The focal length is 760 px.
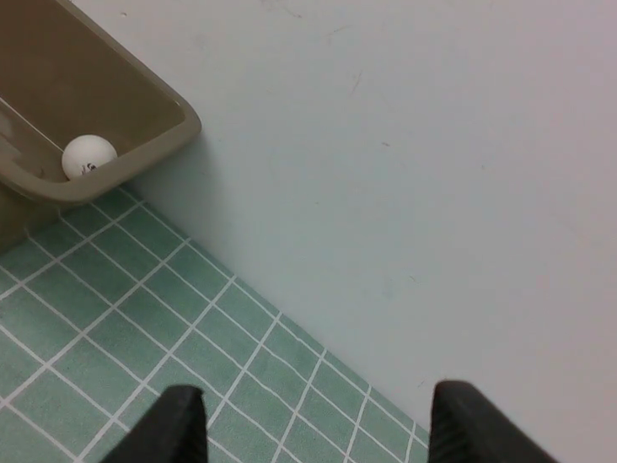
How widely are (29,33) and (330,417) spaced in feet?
1.182

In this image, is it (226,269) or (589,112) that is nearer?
(589,112)

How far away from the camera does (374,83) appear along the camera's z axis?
1.757ft

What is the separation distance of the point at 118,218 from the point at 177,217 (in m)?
0.051

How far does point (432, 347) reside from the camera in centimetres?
59.4

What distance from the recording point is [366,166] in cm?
55.8

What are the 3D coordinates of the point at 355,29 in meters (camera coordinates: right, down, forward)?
(0.032, -0.139, 0.527)

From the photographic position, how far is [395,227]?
0.568m

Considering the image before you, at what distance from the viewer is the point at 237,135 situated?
1.890ft

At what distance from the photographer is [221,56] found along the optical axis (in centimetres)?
55.8

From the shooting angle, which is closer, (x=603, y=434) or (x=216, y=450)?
(x=216, y=450)

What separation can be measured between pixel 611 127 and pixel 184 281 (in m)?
0.315

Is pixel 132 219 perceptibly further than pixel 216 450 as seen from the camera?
Yes

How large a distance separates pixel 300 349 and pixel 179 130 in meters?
0.192

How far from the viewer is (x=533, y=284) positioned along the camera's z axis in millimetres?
556

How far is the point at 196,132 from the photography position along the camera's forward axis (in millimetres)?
559

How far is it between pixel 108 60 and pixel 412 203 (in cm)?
24.9

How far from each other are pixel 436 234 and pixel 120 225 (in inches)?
9.28

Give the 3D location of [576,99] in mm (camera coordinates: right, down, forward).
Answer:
(174, -86, 503)

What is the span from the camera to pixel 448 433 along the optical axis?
0.103m

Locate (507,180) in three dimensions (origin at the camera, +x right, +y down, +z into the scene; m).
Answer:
(0.138, -0.035, 0.535)
